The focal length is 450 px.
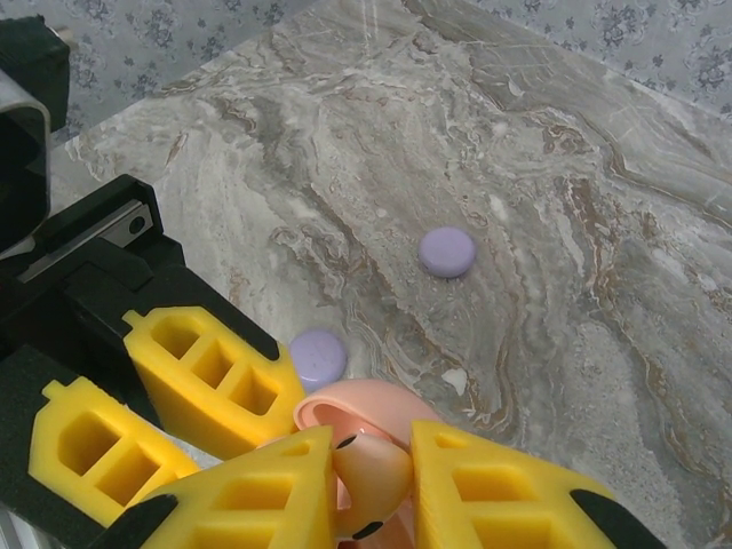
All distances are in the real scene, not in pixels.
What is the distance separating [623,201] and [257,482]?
0.455 m

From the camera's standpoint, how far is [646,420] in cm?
32.8

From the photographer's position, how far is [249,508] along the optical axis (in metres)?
0.073

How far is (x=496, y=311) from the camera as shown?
38.2 cm

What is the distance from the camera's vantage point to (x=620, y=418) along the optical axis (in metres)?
0.330

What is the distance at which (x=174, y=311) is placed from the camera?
4.83 inches

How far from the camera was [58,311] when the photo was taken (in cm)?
11.8

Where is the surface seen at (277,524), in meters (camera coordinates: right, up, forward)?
(-0.012, -0.032, 0.057)

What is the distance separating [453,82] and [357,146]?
151mm

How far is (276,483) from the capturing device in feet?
0.234

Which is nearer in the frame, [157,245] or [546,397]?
[157,245]

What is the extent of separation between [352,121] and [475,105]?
0.466 ft

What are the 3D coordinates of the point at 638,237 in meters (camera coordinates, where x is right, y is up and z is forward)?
(0.248, 0.034, 0.406)

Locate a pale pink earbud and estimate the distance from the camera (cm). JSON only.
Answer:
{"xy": [374, 474], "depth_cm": 8.6}

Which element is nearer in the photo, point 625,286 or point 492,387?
point 492,387

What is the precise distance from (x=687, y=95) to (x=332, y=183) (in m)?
0.413

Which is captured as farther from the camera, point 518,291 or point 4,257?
point 518,291

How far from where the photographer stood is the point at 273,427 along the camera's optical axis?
4.39 inches
